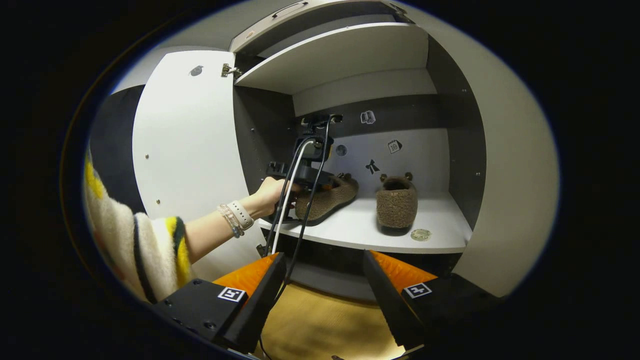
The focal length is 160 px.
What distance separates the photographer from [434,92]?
29.1cm

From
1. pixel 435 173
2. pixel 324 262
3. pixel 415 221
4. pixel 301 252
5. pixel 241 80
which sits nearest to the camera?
pixel 415 221

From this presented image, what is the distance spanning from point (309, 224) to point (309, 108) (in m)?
0.44

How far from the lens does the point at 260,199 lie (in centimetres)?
26.2

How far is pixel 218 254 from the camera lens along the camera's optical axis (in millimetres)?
274

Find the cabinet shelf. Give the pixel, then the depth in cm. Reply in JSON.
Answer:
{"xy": [350, 237], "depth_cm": 26.4}

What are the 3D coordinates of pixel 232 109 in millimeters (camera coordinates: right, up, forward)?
(-226, 216, 315)

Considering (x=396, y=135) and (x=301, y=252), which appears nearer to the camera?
(x=396, y=135)

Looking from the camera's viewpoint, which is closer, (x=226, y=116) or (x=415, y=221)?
(x=415, y=221)

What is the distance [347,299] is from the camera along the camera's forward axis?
37.2 cm

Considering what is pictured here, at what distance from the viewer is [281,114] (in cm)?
48.1

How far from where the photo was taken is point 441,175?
1.193 feet

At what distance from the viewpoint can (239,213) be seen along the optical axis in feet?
0.76

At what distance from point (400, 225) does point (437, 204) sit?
0.18 meters

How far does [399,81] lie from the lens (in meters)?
0.33

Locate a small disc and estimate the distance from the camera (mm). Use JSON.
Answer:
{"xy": [420, 234], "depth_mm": 222}

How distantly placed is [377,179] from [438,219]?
0.26 meters

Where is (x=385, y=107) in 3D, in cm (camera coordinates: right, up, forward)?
(18.7, 25.3, 38.8)

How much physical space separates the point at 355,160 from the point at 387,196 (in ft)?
0.91
